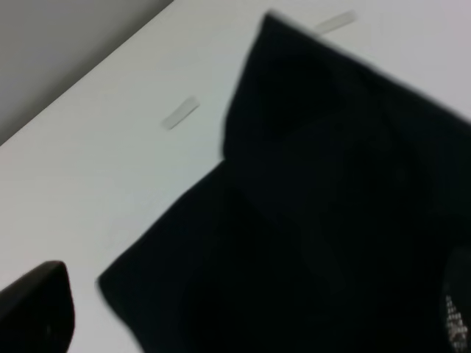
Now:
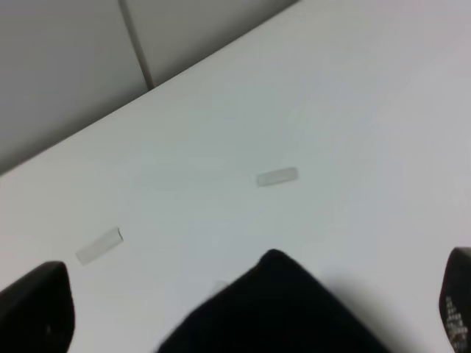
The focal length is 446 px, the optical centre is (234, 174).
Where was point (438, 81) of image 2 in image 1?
out of view
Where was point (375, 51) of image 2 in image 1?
out of view
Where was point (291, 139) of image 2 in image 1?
out of view
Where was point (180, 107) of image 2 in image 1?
out of view
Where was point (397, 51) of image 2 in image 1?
out of view
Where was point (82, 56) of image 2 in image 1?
out of view
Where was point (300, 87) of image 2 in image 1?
out of view
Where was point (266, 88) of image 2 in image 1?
out of view
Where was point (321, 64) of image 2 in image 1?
out of view
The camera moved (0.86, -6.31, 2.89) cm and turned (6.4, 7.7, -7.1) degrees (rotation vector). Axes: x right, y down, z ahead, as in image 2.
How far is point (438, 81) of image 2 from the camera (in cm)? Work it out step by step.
Match in image 1: out of view, so can't triangulate
Depth ~ 37.7 cm
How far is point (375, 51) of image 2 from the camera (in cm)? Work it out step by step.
Match in image 1: out of view, so can't triangulate
Depth ~ 42.1 cm
